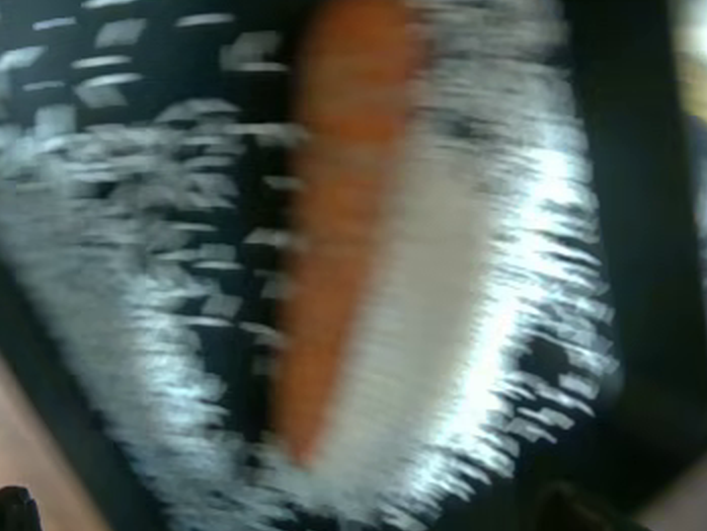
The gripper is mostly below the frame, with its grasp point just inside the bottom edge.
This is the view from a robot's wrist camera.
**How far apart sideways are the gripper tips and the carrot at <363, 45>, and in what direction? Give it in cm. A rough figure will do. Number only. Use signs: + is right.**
+2

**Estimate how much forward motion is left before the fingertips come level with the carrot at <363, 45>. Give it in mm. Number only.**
91

